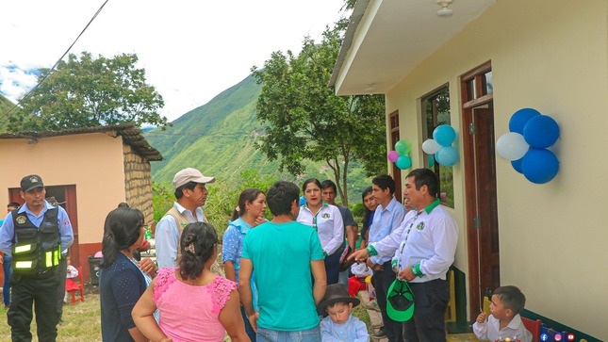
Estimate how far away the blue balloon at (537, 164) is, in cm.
343.4
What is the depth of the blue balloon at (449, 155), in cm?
573.4
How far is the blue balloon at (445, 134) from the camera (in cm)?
572.3
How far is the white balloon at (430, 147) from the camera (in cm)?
607.8
